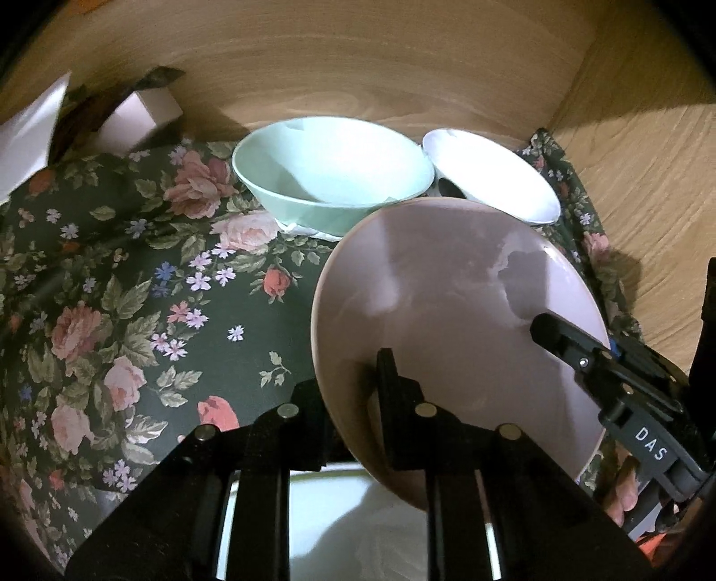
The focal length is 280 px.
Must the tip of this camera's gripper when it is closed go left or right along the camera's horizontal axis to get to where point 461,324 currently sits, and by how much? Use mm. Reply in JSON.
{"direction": "right", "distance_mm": 64}

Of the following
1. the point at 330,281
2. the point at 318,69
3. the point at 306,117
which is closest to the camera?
the point at 330,281

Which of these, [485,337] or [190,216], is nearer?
[485,337]

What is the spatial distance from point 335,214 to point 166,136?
0.499 ft

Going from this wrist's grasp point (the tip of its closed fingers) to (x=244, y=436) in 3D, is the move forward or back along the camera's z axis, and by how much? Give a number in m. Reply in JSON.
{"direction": "back", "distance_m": 0.062}

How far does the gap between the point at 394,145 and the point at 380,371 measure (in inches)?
7.60

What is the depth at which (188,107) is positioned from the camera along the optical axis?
0.169 meters

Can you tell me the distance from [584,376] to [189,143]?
0.980ft

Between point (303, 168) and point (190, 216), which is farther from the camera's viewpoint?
point (303, 168)

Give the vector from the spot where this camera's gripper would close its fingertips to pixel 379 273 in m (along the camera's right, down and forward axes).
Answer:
(0.011, -0.042, 0.006)

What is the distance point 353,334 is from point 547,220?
0.192 meters

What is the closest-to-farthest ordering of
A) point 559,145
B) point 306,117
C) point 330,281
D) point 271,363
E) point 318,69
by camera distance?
point 330,281
point 271,363
point 318,69
point 306,117
point 559,145

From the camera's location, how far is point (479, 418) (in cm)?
12.7

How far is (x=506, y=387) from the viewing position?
0.138 meters

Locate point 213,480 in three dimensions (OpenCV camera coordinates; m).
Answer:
(-0.037, 0.050, 0.050)

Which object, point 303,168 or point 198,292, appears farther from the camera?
point 303,168

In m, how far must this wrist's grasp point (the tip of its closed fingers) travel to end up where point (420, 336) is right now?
0.041

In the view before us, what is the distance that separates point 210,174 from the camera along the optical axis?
0.172 m

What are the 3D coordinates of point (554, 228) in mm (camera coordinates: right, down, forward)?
(239, -71, 262)

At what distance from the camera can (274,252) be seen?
178 mm

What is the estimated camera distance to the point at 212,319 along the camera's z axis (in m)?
0.146

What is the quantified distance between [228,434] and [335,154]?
0.233 metres

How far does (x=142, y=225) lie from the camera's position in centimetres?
15.8

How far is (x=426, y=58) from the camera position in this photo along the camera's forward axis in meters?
0.184

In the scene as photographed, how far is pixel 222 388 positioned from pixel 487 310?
0.164 meters

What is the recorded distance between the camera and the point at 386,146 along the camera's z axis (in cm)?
21.7

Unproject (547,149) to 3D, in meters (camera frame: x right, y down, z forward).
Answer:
(0.253, -0.184, 0.263)
